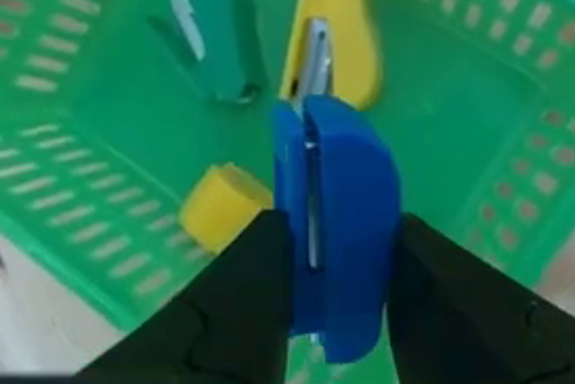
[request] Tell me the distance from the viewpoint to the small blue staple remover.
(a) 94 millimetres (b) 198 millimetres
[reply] (a)
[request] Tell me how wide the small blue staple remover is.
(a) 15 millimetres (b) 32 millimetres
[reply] (a)
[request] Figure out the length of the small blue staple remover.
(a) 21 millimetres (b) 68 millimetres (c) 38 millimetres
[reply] (c)
